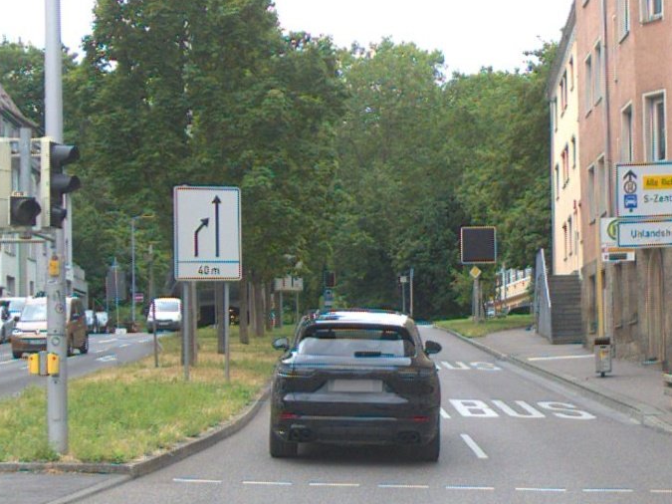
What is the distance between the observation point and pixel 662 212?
3015cm

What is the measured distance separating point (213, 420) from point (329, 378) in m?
3.94

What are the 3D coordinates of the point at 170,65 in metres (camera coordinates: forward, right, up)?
(33.11, -3.36, 3.60)

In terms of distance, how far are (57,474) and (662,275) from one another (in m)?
23.6

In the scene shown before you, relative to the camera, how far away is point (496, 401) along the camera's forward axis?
2830 centimetres

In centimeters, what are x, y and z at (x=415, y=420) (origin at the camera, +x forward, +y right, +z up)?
(1720, 85, -173)

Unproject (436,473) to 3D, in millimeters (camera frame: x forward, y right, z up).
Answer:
(17179, 1085, -2268)

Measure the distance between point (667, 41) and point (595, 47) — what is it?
410 inches

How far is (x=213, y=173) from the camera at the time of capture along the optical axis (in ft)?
105

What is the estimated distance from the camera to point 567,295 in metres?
56.5

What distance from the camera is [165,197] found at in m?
34.3

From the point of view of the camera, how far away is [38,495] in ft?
47.4

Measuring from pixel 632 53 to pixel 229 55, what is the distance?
9015 mm

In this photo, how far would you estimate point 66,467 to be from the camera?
16.3 metres

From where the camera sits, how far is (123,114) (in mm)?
32277

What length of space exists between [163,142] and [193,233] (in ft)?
11.3

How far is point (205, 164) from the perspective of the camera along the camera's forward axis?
31.8 m
